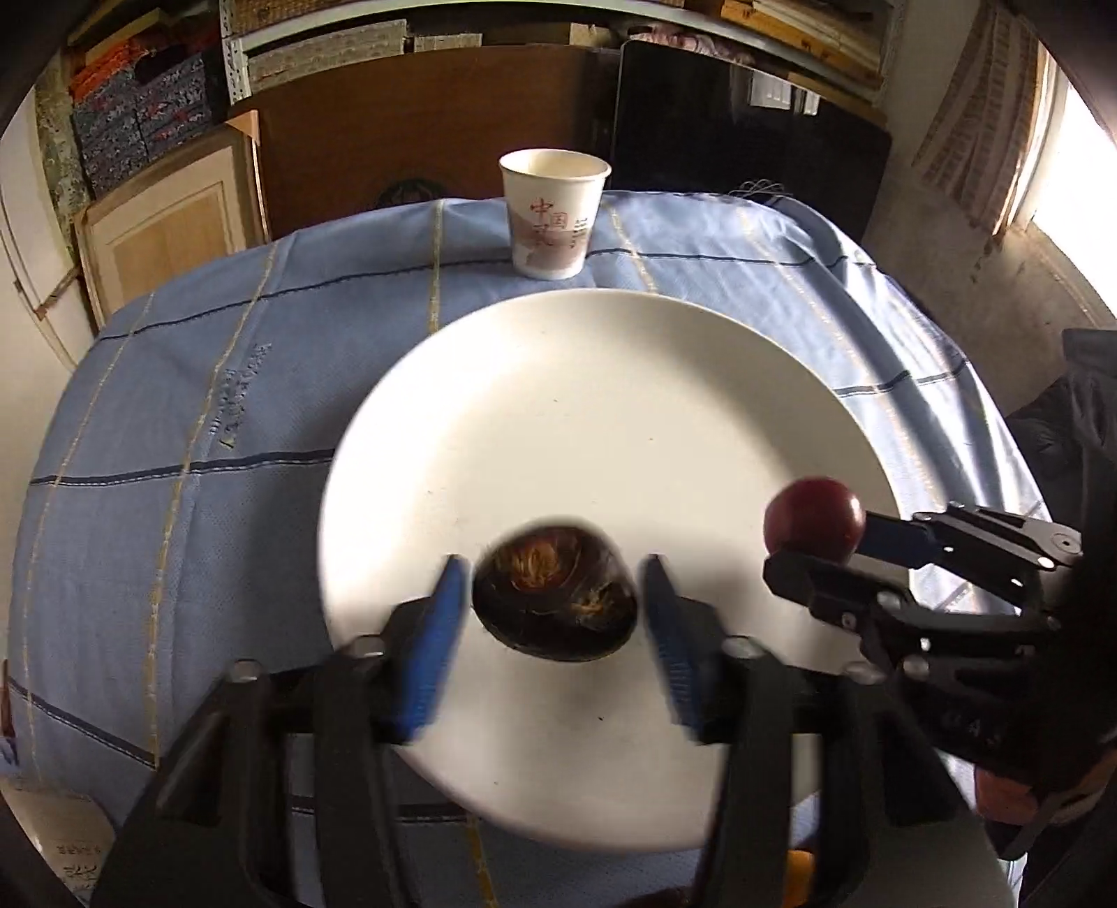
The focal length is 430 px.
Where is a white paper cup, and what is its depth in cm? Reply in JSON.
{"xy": [556, 214], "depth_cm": 24.4}
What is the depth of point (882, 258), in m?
1.074
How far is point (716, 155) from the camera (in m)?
0.858
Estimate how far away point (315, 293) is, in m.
0.274
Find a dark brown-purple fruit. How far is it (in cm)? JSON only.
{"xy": [556, 601], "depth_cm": 10.3}
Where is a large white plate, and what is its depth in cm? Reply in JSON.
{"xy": [594, 392], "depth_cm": 22.2}
